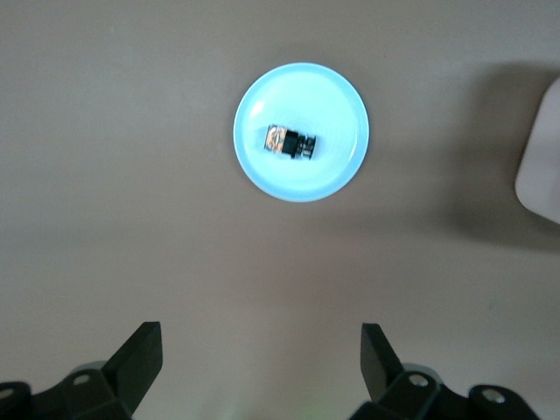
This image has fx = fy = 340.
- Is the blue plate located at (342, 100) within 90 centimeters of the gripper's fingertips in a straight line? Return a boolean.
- True
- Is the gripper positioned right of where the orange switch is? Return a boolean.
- False
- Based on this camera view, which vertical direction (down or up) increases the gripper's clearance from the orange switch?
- Down
